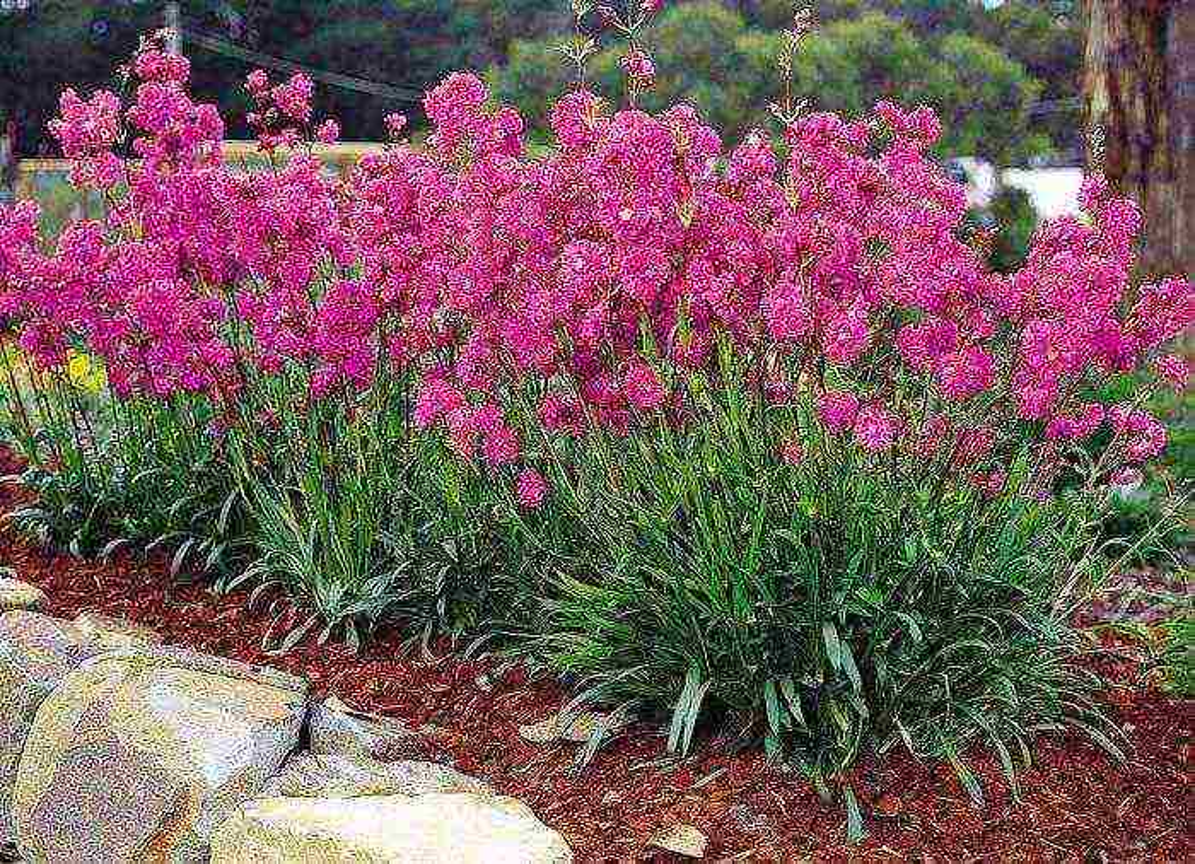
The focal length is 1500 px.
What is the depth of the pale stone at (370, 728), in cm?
358.4
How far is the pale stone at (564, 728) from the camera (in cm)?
353.1
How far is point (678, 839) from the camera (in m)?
3.06
